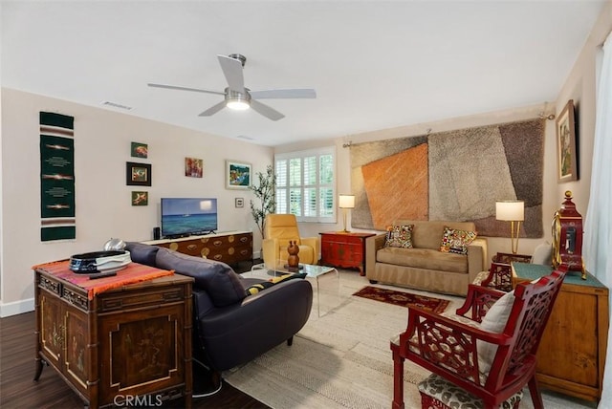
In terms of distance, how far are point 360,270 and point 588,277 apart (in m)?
3.41

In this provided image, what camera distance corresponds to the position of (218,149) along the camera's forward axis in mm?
5738

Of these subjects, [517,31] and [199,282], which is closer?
[199,282]

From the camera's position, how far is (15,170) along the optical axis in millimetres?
3355

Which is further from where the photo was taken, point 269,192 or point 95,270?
point 269,192

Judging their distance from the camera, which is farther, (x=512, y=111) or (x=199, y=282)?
(x=512, y=111)

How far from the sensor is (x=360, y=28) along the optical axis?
7.22ft

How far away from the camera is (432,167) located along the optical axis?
4809 mm

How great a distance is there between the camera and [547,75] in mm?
3062

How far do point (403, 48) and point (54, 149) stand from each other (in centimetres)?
418

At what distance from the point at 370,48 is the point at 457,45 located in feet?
2.38

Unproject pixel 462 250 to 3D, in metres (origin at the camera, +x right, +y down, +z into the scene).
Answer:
(2.18, 0.65, 4.05)

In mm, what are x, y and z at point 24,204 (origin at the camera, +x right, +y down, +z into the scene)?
(-3306, 6, 3414)

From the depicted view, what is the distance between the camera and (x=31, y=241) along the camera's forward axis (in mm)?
3477

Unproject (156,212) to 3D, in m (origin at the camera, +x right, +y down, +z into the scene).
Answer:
(-2.45, 0.13, 4.75)

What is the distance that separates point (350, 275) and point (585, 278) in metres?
3.43

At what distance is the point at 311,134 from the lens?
18.8 ft

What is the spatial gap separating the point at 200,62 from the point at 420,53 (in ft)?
6.53

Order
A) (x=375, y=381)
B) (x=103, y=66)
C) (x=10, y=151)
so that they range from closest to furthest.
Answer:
1. (x=375, y=381)
2. (x=103, y=66)
3. (x=10, y=151)

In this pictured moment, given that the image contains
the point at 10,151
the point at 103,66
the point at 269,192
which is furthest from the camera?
the point at 269,192

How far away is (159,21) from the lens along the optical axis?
2.11 m

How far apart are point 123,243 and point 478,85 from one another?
390 cm

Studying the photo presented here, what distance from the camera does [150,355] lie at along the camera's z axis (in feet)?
5.38
